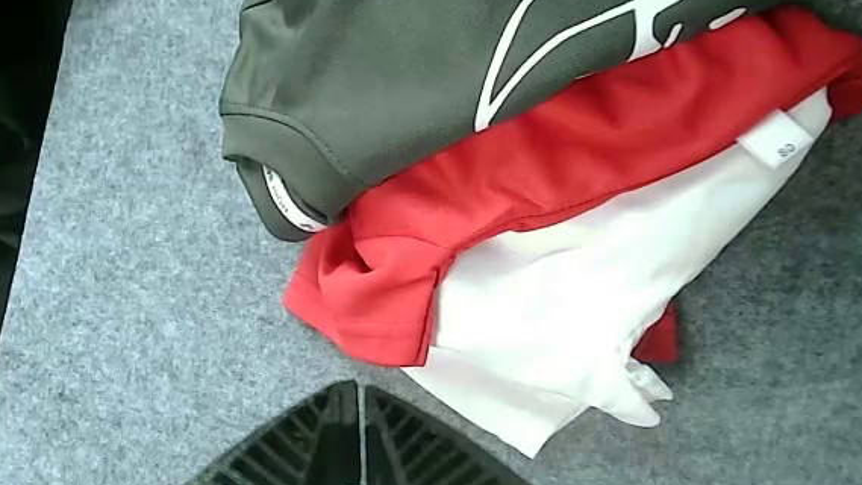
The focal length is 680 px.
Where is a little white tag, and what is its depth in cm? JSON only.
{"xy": [779, 138], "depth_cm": 21.1}
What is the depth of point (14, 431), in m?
0.39
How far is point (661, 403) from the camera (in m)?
0.27
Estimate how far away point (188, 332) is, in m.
0.35
